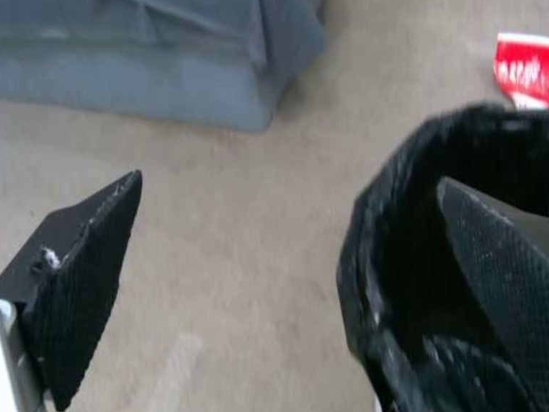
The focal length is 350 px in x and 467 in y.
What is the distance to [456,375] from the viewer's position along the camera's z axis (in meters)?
0.458

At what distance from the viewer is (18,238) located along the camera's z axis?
2.355 feet

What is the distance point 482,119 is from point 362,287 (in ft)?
0.548

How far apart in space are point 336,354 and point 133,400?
0.966ft

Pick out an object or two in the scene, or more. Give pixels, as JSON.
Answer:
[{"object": "bag", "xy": [394, 269]}]

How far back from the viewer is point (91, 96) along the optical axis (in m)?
0.889

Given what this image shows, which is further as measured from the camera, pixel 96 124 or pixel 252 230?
pixel 96 124

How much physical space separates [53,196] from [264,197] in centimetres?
49.6

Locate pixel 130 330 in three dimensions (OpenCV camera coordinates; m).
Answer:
(-0.234, 0.152, 0.562)

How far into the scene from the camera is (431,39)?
0.862 meters

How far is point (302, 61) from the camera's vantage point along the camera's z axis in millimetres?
662

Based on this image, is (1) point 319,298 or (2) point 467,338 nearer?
(2) point 467,338

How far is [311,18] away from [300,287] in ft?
1.172

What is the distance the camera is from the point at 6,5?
755 millimetres

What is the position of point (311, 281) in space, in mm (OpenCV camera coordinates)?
(58, 90, 563)

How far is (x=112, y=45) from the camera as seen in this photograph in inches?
29.49

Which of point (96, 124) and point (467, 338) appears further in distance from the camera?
point (96, 124)

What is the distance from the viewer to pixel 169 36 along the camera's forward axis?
2.153ft
